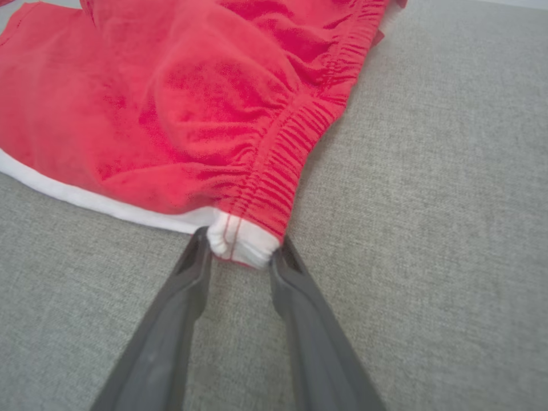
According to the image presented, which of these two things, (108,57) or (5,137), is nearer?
(5,137)

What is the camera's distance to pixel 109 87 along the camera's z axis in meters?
0.17

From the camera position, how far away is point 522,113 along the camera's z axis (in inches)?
5.99

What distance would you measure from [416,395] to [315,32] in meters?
0.18

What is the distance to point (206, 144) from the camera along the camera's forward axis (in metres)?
0.12

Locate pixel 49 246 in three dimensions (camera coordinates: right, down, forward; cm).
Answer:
(-10.4, 1.9, 11.9)

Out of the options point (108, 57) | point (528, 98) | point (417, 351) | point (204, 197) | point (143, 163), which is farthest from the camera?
point (108, 57)

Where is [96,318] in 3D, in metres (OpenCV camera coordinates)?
(-0.070, 0.045, 0.102)

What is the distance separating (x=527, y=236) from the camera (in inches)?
4.44

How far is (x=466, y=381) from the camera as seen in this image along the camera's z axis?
0.285 feet

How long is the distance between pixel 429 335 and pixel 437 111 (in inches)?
4.54

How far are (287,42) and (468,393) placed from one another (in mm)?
183

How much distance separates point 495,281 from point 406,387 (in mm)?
52

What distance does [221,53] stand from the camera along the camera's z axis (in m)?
0.13

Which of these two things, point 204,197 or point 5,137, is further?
point 5,137

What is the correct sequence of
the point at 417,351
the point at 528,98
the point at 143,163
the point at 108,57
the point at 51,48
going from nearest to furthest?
the point at 417,351 < the point at 143,163 < the point at 528,98 < the point at 108,57 < the point at 51,48

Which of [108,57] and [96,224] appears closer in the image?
[96,224]

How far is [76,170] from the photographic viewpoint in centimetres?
13.6

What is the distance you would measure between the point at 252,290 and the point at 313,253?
2.9cm

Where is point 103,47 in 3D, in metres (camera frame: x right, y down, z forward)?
(-0.119, -0.111, 0.192)

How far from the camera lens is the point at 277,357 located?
93 mm

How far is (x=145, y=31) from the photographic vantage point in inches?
6.70

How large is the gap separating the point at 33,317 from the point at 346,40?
21.0cm
